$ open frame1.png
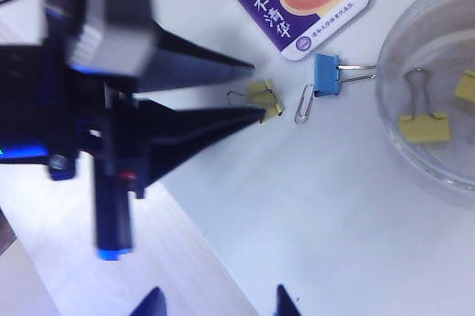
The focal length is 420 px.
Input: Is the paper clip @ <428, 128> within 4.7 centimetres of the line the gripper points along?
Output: No.
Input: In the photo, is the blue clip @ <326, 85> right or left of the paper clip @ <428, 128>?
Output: Left.
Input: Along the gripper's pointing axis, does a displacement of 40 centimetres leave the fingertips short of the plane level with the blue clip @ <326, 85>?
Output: No.
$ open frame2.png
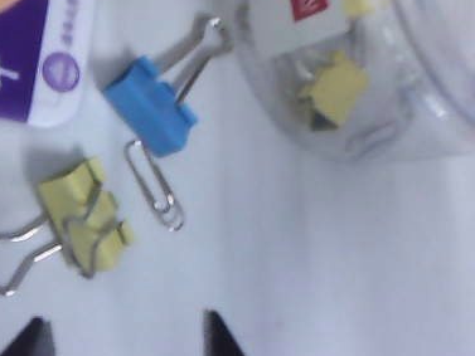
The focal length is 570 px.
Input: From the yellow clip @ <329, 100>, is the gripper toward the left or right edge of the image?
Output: Left.
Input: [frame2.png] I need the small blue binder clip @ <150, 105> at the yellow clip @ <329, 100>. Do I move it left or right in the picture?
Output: Right.
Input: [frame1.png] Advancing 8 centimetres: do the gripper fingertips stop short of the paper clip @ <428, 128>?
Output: Yes.
